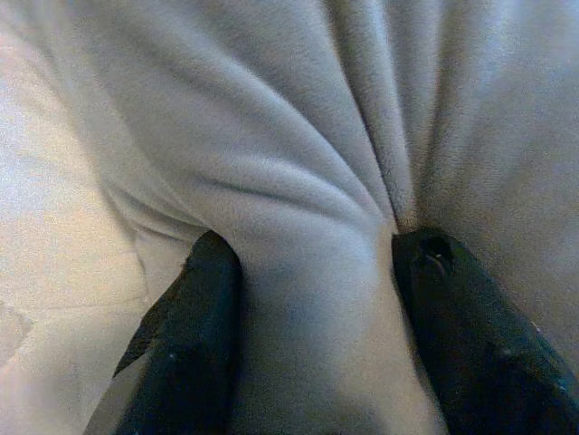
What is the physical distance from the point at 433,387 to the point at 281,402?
31 mm

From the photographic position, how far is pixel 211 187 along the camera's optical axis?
2.97 inches

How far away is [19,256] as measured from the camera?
0.113 meters

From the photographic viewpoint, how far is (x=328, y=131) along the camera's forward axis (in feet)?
0.252

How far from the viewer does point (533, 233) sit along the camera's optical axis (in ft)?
0.278

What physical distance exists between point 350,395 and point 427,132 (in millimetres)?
58

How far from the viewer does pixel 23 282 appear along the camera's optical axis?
11.1 cm

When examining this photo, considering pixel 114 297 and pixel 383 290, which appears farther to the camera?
pixel 114 297

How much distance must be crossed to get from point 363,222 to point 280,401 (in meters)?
0.041

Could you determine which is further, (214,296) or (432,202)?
(432,202)

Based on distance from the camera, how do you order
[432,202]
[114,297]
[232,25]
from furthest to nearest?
[114,297]
[432,202]
[232,25]

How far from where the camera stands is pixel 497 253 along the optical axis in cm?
8.9

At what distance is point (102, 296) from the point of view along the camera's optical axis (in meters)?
0.116

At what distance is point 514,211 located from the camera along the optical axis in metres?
0.086

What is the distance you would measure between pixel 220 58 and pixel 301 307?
50 mm

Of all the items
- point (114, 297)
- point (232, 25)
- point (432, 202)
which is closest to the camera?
point (232, 25)

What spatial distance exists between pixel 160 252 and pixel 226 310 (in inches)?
2.27

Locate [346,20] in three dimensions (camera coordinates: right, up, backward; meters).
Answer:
(0.010, 0.037, -0.069)

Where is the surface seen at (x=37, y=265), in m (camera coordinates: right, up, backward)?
(-0.079, -0.014, -0.114)

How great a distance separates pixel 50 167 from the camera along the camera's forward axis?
0.417 feet

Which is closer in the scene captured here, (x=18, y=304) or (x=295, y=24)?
(x=295, y=24)

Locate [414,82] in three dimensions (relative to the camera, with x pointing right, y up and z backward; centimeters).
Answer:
(2.6, 2.9, -7.9)

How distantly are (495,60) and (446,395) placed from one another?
0.229 feet
